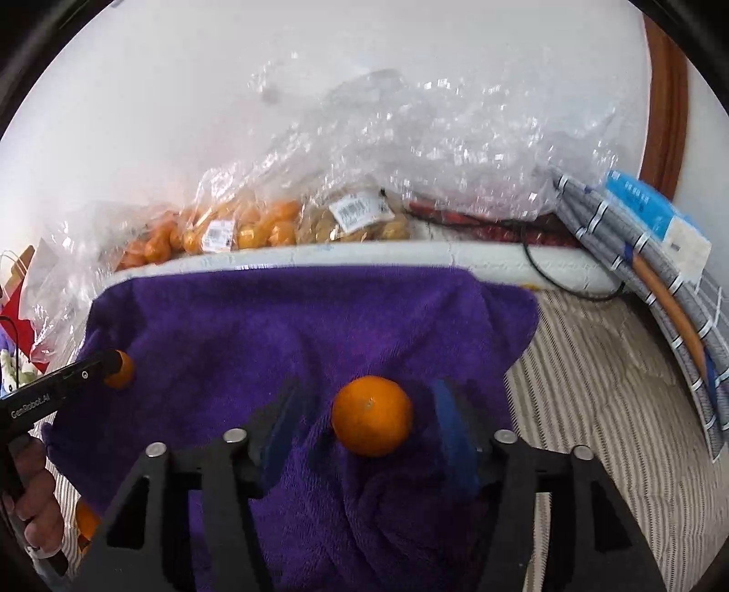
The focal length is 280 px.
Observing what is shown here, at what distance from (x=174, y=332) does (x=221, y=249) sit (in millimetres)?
101

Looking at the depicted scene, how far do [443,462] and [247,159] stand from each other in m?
0.355

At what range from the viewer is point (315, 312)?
0.646 ft

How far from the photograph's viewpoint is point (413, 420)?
14.0cm

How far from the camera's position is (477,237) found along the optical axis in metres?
0.237

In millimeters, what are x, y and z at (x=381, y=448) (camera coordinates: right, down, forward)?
(5, 64, 118)

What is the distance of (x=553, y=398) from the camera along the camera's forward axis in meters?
0.144

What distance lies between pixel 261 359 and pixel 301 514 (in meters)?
0.104

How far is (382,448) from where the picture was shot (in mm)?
118

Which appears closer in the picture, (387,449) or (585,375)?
(387,449)

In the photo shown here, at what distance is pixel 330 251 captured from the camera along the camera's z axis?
0.209 meters

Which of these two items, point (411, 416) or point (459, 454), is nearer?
point (459, 454)

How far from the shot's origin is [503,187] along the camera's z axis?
7.88 inches

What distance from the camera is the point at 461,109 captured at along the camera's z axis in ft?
0.719

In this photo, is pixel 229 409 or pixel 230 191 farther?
pixel 230 191

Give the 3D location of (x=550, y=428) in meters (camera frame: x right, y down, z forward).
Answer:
(0.107, 0.071, 0.131)

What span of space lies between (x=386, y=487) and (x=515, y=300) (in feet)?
0.451

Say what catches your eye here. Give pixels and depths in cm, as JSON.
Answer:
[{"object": "striped cloth", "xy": [602, 410], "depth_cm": 13.0}, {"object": "white roll", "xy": [365, 255], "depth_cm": 19.9}]
